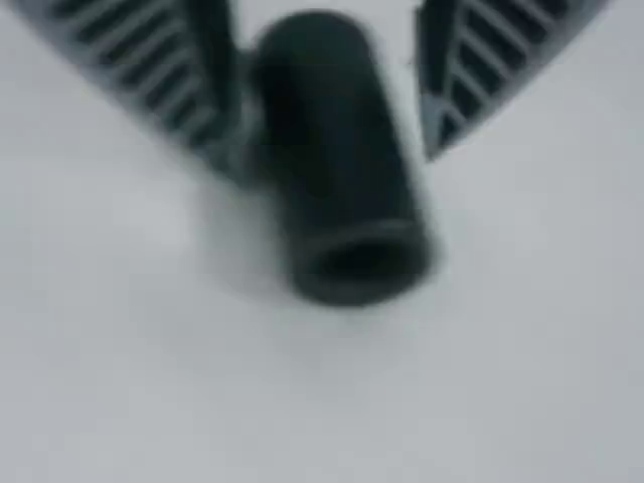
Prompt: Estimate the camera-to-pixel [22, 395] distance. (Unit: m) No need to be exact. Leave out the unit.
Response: 0.21

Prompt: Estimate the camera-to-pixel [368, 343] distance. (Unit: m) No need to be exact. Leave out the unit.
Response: 0.15

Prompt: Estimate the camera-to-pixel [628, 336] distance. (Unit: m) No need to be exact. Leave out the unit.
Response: 0.13

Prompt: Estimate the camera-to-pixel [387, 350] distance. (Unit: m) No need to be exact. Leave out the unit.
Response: 0.15

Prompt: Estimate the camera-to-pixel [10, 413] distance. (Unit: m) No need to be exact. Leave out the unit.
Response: 0.21

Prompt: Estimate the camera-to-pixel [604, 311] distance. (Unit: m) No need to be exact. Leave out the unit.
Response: 0.13

